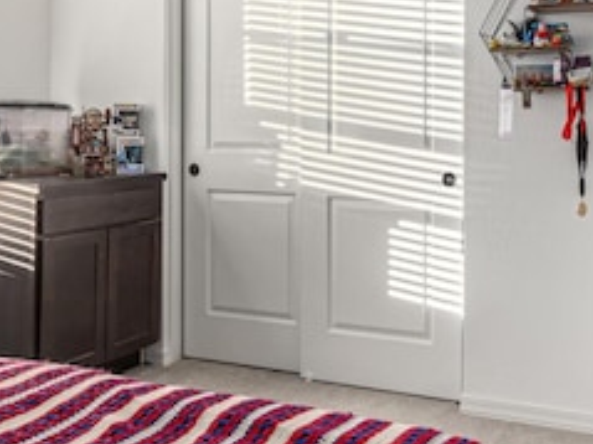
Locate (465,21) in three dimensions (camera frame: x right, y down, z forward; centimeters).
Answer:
(68, -80, 302)

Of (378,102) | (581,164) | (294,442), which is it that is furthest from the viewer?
(378,102)

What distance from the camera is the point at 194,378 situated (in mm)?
3750

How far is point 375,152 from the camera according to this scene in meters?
3.37

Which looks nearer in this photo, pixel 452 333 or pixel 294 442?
pixel 294 442

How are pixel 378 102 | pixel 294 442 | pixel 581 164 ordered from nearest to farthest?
pixel 294 442, pixel 581 164, pixel 378 102

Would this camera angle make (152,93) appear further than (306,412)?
Yes

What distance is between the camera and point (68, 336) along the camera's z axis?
3.43 m

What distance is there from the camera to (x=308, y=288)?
3621 mm

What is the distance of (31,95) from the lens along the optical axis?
4.04 meters

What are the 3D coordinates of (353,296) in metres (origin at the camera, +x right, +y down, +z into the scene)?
(0.26, 0.31, 3.52)

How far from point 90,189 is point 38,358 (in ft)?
2.22

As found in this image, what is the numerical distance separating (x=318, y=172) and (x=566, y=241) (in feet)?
3.77

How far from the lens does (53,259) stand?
3.32 m

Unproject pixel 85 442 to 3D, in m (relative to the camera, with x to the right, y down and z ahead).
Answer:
(-0.37, 0.39, 1.59)

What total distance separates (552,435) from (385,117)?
141cm

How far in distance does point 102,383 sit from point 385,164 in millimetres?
1759

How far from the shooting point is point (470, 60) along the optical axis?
303 cm

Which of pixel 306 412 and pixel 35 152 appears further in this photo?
pixel 35 152

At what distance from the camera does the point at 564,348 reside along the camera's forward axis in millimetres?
2968

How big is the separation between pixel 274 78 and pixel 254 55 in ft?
0.51

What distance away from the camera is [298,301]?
369cm

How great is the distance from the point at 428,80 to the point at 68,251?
161 cm
